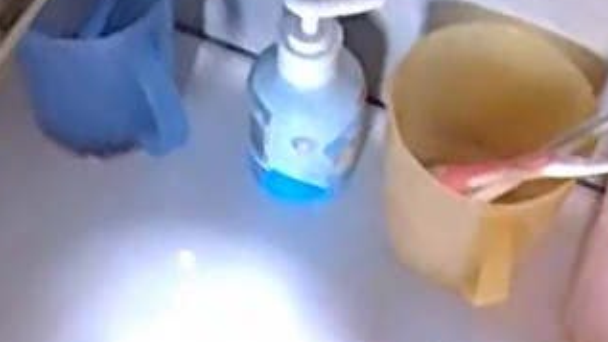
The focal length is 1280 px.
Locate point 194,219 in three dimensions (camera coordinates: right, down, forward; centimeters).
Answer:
(-5.6, 2.5, 65.9)

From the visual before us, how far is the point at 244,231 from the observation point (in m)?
0.66

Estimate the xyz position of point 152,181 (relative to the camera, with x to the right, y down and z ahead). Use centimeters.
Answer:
(-7.7, 0.5, 65.2)

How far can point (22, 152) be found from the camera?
64.0 cm

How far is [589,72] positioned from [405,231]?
107mm

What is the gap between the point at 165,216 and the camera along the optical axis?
2.161 ft

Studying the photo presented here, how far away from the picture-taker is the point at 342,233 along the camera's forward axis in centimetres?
65.7

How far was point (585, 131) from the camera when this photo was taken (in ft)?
1.75

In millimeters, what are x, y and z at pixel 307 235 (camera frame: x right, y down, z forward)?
(2, 33, 658)

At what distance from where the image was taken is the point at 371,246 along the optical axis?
0.66 m

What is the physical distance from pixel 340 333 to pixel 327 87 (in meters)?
0.15

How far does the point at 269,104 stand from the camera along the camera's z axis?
0.57 meters

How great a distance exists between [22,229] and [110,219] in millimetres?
45

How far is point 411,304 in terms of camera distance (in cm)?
65.6

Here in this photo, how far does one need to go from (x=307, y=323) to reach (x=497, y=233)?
6.80 inches

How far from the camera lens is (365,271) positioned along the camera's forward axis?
2.163 ft

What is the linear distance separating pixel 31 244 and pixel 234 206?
0.345 ft
